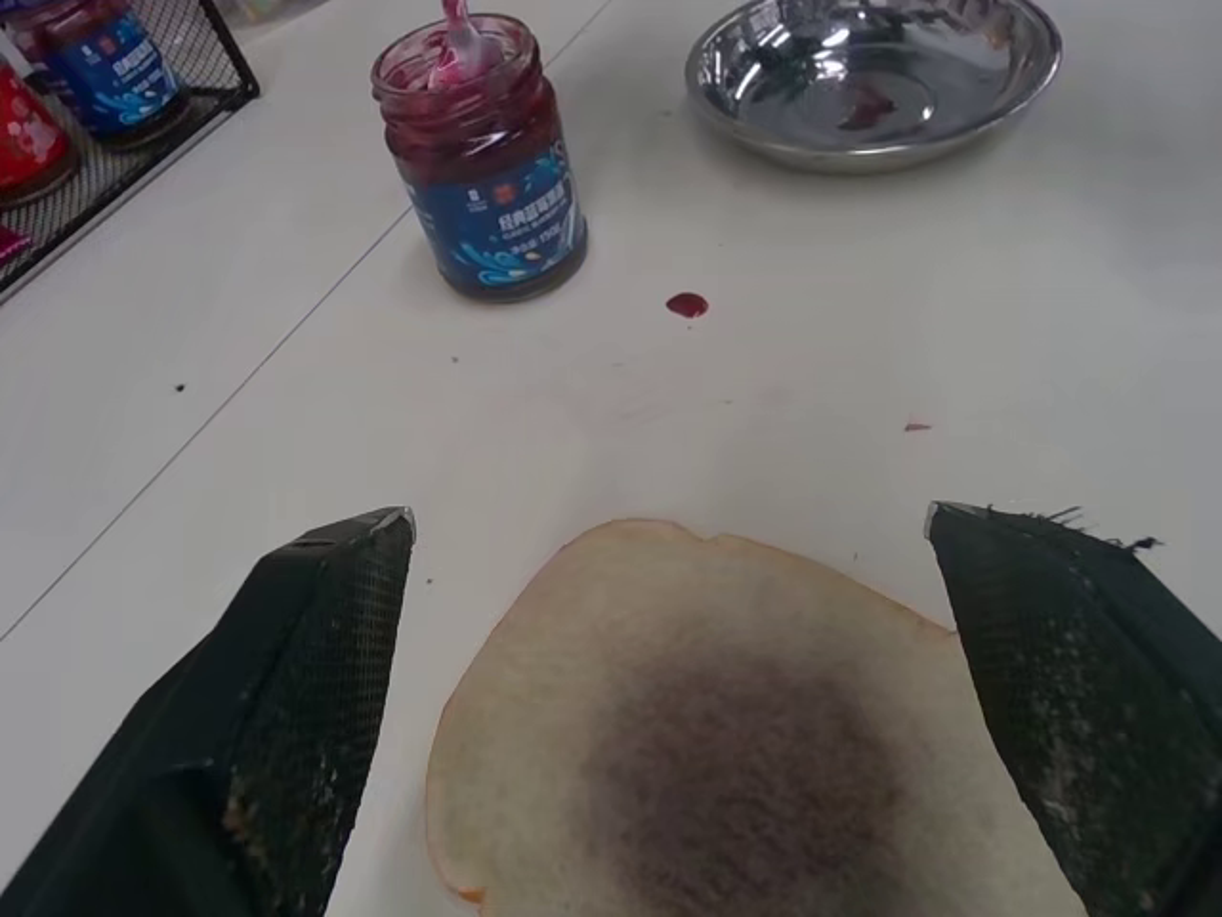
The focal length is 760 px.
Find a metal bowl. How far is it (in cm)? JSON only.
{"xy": [875, 79], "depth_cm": 31.6}
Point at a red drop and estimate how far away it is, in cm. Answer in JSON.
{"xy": [688, 306], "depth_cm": 25.8}
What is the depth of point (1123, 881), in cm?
6.5
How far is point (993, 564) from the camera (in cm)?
8.7
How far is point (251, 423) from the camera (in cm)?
26.4
